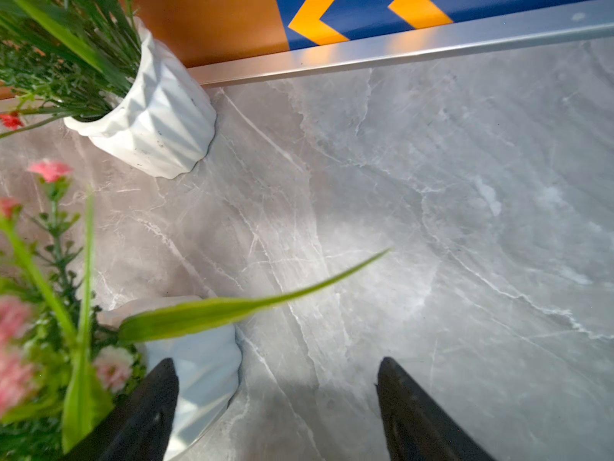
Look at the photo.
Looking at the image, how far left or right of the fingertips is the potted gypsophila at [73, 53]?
112 millimetres to the left.
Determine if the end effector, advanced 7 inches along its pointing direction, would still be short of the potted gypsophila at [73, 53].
No.
